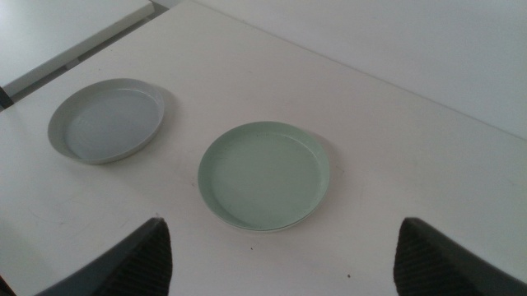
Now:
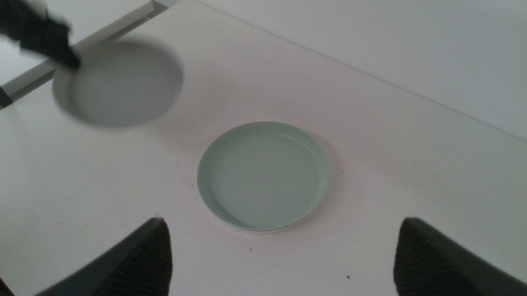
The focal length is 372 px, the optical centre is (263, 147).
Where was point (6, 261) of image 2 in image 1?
[7, 261]
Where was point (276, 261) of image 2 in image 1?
[276, 260]
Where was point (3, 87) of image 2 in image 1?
[4, 88]
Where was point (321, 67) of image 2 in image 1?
[321, 67]
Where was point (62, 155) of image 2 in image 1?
[63, 156]
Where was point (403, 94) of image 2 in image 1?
[403, 94]
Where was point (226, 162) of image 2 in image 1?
[226, 162]
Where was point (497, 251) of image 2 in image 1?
[498, 250]
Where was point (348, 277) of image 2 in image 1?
[349, 276]
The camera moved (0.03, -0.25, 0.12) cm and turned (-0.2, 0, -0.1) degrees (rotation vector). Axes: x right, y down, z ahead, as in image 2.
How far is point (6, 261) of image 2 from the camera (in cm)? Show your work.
Match in image 1: (7, 261)
Lens distortion: small
Corrected for the turn = (7, 261) rotated by (0.2, 0, 0.1) degrees = (7, 259)
Shift in y = 259 - 261 = -2 px, too small to triangulate
Depth ≈ 48.2 cm
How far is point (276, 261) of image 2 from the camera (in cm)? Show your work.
Match in image 1: (276, 260)
Lens distortion: small
Corrected for the turn = (276, 260) rotated by (0.2, 0, 0.1) degrees = (276, 259)
Shift in y = 259 - 261 = -2 px, too small to triangulate
Depth ≈ 46.6 cm
